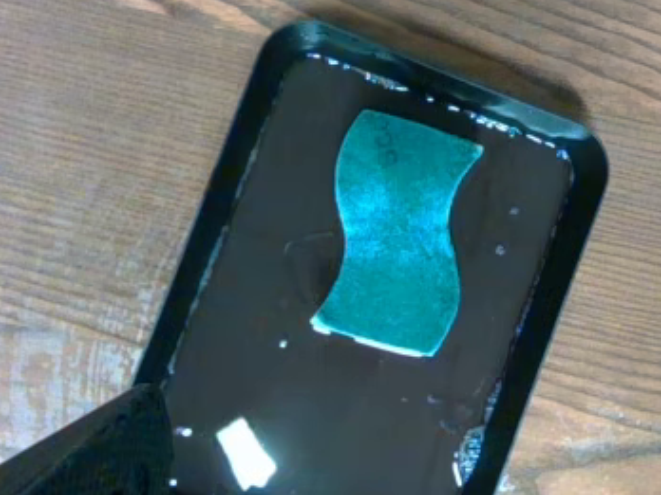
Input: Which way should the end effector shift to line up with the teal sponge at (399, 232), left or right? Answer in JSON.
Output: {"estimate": "left"}
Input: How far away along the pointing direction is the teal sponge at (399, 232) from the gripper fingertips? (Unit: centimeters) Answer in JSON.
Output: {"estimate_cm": 20.5}
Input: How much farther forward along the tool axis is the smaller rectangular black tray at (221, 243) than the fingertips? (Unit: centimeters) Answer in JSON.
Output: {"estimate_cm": 21.6}
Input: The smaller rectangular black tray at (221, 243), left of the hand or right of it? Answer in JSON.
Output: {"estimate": "left"}
